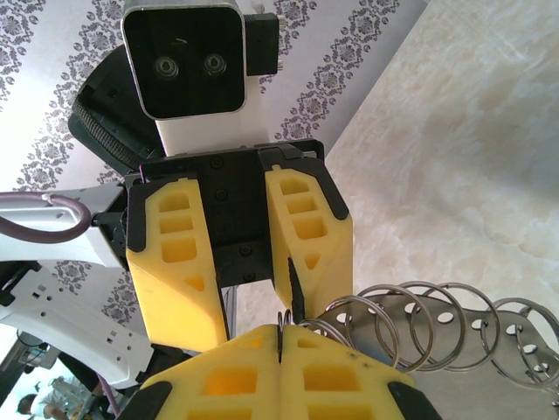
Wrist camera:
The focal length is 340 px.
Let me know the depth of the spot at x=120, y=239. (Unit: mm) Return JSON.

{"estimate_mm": 264}

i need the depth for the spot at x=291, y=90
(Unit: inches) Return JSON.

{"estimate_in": 27.2}

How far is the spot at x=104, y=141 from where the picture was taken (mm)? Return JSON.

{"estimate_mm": 218}

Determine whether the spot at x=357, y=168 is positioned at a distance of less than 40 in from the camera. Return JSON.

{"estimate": true}

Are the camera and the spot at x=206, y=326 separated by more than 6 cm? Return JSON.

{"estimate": true}

